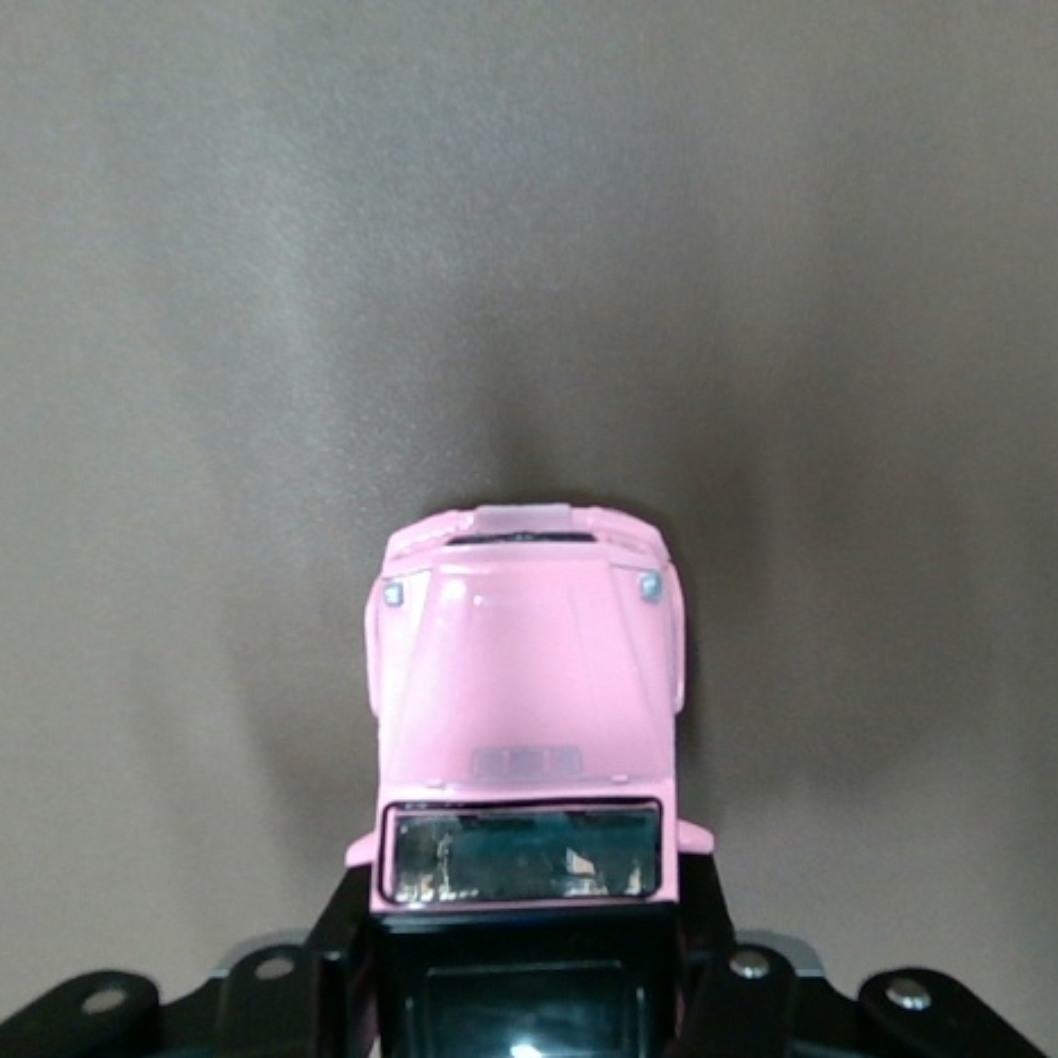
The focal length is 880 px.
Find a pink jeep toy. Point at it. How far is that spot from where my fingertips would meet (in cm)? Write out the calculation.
Where the fingertips would meet: pixel (534, 885), depth ≈ 16.4 cm
Pink jeep toy: pixel (524, 624), depth ≈ 12.2 cm
Ahead = object depth − fingertip depth = 12.2 − 16.4 = -4.2 cm
Right of the fingertips ≈ 0.1 cm
Down from the fingertips ≈ -5.2 cm
Total distance = √(ahead² + right² + down²) = √((-4.2)² + 0.1² + (-5.2)²) = 6.7 cm
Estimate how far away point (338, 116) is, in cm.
14.7
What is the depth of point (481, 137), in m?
0.15
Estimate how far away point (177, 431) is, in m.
0.16
